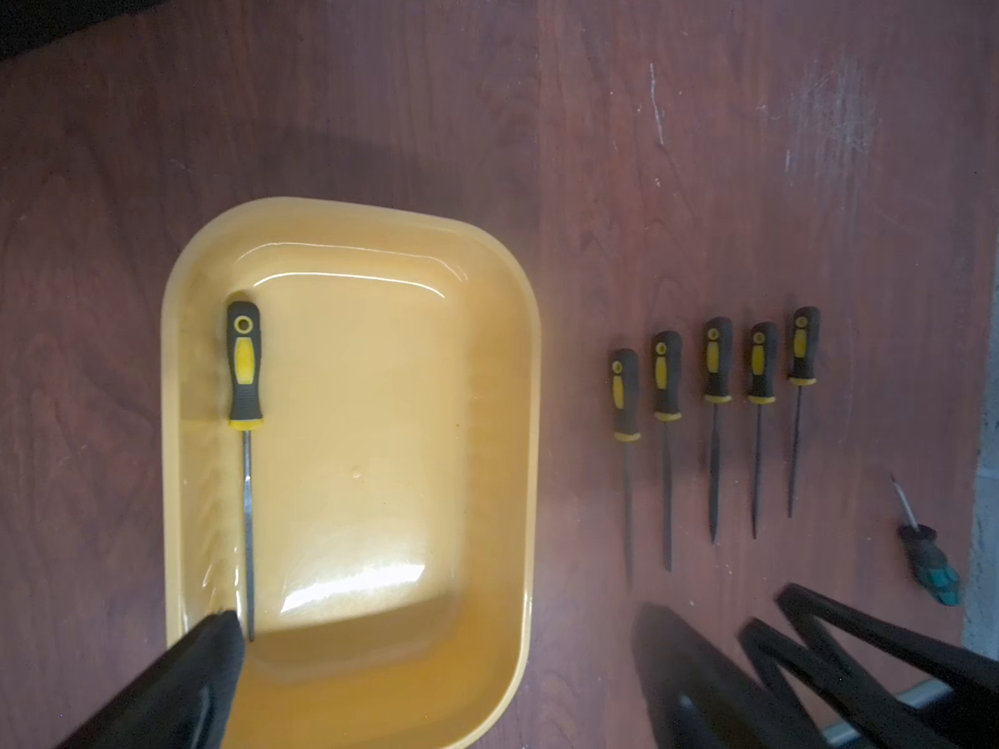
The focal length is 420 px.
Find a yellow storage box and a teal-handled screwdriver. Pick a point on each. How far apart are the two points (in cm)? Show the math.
Yellow storage box: at (534, 386), depth ≈ 21.4 cm
Teal-handled screwdriver: at (930, 565), depth ≈ 43.9 cm
Gap across the image ≈ 49.6 cm
Depth gap = 43.9 - 21.4 = 22.5 cm
Total distance = √(gap across the image² + depth gap²) = √(49.6² + 22.5²) = 54.5 cm
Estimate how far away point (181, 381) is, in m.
0.167
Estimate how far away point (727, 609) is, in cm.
36.7
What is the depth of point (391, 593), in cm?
26.4
